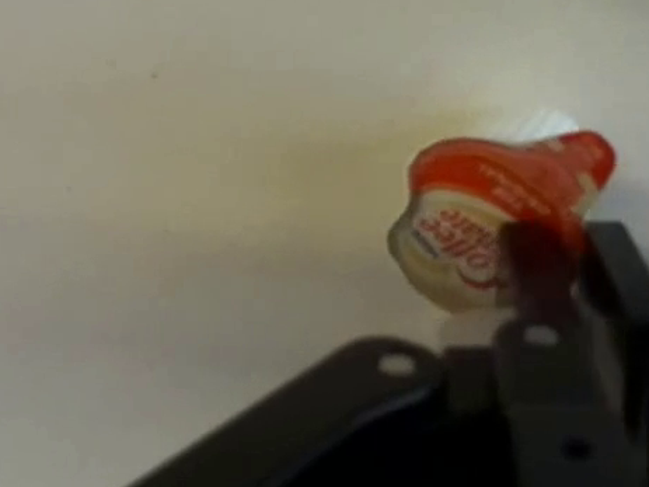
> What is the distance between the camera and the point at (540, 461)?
About 9.7 centimetres.
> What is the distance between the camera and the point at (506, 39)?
About 18.6 centimetres.
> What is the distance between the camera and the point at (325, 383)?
About 11.8 centimetres.
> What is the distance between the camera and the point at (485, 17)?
About 18.4 centimetres.
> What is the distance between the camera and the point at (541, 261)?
About 15.1 centimetres.
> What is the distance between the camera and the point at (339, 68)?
About 19.4 centimetres.
